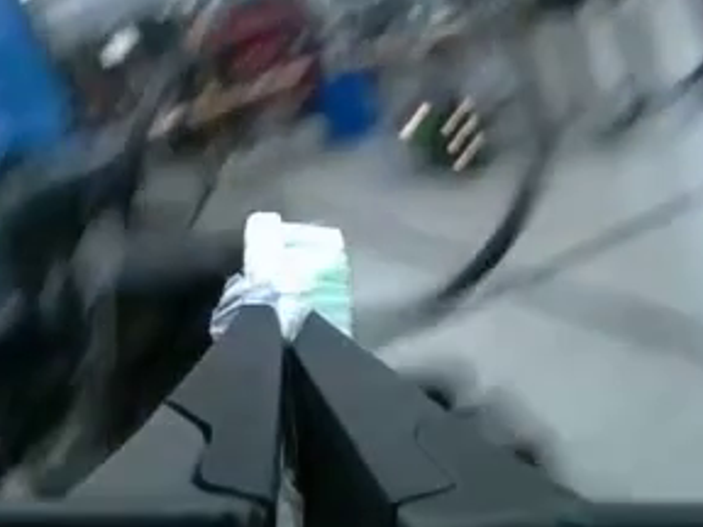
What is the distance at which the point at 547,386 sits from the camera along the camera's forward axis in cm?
264.5

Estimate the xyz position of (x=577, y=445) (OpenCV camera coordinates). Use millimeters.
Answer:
(595, 488, 2340)

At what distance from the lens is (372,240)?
14.477 ft

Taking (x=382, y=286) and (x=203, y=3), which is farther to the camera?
(x=203, y=3)

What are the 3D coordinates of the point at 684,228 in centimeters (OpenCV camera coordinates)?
(130.8, -15.3, 345.8)

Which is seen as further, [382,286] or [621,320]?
[382,286]

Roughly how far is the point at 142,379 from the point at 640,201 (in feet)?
12.580

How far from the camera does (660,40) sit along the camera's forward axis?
5294 mm

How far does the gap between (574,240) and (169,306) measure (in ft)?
11.685

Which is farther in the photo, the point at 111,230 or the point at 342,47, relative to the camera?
the point at 342,47

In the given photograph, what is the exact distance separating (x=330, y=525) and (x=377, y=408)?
0.042 ft

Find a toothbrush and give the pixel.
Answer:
(291, 279)

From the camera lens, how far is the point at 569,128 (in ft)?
17.416

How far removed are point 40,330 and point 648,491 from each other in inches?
81.42

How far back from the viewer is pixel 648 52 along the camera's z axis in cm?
533.4

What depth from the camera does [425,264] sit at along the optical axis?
151.42 inches

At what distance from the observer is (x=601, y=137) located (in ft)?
16.060

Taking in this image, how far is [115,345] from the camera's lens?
0.769 feet
